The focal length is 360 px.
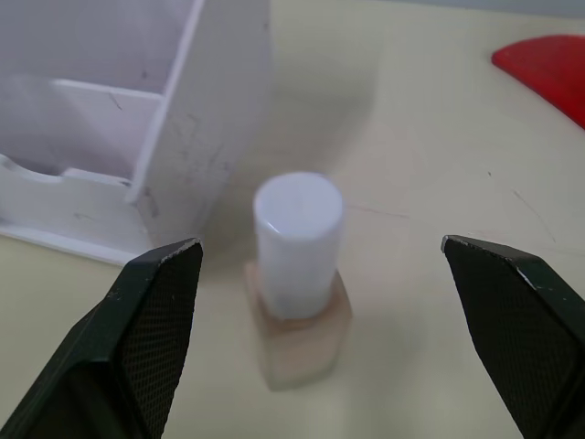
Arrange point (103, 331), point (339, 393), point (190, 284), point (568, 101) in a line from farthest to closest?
point (568, 101)
point (339, 393)
point (190, 284)
point (103, 331)

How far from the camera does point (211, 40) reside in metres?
0.18

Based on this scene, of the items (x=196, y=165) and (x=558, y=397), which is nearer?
(x=558, y=397)

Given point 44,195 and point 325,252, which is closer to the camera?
point 325,252

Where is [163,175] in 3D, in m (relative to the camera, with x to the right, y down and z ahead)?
(-0.059, -0.018, 0.163)

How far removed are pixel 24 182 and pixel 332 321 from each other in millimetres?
154

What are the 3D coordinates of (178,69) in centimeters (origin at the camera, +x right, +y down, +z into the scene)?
(-5.0, -6.3, 15.7)

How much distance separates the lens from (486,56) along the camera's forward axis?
0.38m

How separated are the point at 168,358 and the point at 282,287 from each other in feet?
0.13

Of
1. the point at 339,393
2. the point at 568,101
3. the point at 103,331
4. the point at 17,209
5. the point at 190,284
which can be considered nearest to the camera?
the point at 103,331

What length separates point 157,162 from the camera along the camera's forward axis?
0.16 m

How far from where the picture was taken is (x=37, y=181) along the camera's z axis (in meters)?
0.16

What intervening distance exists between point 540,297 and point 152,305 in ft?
0.23

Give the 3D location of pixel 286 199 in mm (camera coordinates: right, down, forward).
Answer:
(-2, -4, 89)

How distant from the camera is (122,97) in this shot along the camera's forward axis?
18.4 cm

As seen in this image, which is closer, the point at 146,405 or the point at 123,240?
the point at 146,405

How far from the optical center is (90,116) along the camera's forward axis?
0.20 meters

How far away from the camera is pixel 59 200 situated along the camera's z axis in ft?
0.56

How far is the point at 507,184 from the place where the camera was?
25.2 cm

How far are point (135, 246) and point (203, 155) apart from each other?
60 mm

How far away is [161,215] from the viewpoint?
0.17m

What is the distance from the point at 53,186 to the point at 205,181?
75 mm

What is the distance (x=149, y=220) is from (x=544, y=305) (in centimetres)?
14.7
